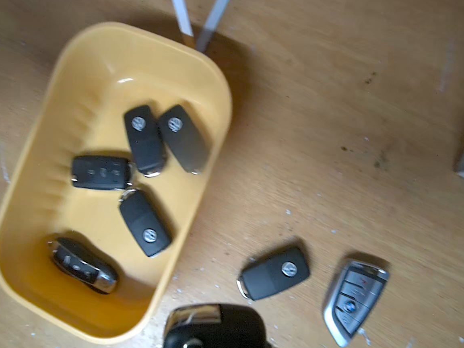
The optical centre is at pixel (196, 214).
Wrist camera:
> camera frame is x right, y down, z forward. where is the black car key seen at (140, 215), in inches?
(-2.6, 0.1, 10.7)
